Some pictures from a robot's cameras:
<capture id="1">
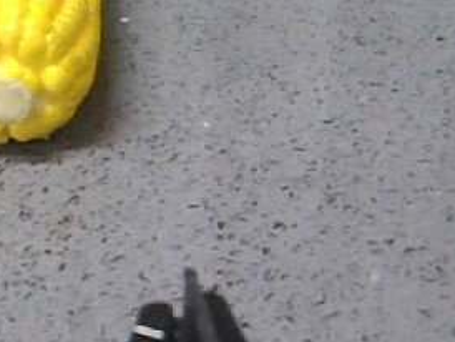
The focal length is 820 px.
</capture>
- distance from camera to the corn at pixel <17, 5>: 221mm.
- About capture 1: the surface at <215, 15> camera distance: 316mm.
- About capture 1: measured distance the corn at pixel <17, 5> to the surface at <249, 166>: 80mm.
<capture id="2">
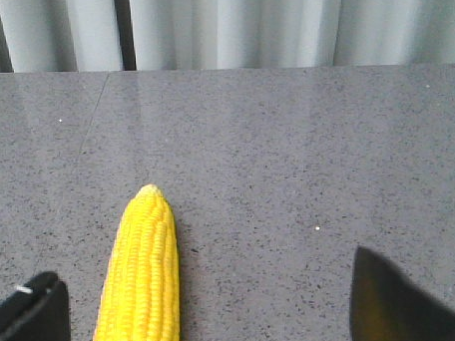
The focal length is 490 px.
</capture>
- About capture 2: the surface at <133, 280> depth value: 307mm.
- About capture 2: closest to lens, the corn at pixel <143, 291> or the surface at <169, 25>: The corn at pixel <143, 291>.
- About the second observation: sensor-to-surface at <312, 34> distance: 678mm.
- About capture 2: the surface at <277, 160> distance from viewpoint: 502mm.
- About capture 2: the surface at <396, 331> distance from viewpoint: 95mm.
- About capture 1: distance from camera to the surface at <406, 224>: 218mm.
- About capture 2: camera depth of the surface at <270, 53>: 709mm.
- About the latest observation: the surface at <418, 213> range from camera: 436mm.
